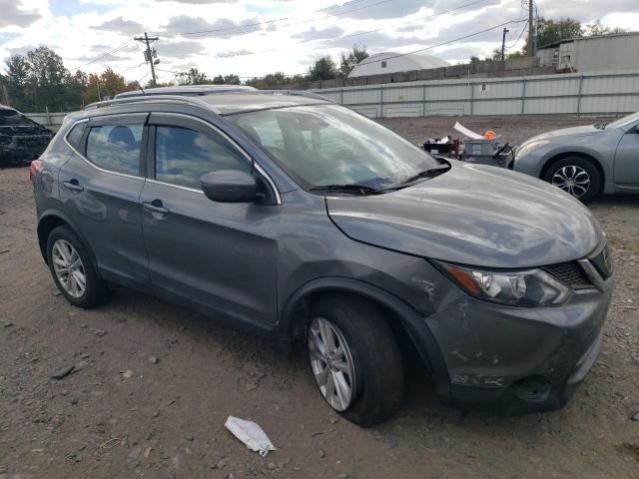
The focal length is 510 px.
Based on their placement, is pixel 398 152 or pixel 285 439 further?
pixel 398 152

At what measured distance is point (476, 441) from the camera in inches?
104

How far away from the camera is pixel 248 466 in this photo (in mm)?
2576

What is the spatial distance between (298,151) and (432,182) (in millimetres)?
856

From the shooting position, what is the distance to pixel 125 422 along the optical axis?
2.96 meters

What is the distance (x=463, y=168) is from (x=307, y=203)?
1.46 m

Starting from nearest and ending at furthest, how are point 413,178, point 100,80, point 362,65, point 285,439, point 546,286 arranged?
point 546,286
point 285,439
point 413,178
point 362,65
point 100,80

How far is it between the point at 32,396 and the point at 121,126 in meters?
1.96

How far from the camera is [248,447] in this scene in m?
2.69

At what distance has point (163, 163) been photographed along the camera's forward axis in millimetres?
3498

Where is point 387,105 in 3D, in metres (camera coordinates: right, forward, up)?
(3.60, 27.06, 7.06)

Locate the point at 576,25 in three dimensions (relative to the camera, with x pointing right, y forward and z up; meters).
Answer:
(28.19, 56.41, 23.48)

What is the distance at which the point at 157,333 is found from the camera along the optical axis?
398cm

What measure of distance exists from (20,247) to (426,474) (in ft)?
19.6

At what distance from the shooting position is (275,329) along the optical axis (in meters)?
2.99

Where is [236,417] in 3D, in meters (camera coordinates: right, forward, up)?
(-0.47, 2.93, -1.01)

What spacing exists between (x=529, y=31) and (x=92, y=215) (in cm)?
4387

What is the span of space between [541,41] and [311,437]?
6226cm

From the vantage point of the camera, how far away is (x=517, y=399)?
238 centimetres

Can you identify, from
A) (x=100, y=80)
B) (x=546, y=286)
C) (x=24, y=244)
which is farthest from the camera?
(x=100, y=80)

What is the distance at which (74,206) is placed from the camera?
4.09 meters

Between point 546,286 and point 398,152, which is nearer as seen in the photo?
point 546,286

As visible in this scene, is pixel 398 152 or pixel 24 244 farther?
pixel 24 244
